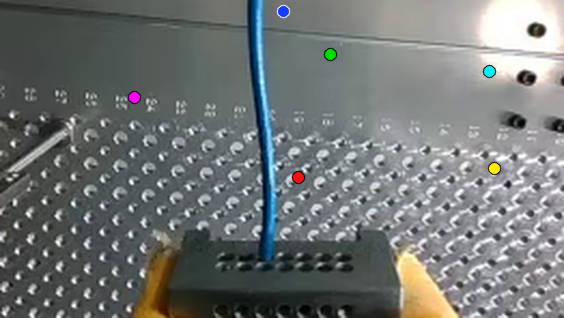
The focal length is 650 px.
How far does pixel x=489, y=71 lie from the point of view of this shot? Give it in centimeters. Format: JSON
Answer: {"answer_cm": 43.5}
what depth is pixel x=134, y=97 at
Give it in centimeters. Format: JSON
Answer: {"answer_cm": 43.5}
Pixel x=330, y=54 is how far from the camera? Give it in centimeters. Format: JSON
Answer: {"answer_cm": 43.0}
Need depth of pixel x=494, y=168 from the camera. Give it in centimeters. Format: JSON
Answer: {"answer_cm": 45.6}
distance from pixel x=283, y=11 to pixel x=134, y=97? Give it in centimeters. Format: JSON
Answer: {"answer_cm": 11.4}
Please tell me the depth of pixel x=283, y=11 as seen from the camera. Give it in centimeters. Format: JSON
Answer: {"answer_cm": 42.2}
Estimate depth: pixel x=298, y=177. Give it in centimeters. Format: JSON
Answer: {"answer_cm": 45.2}
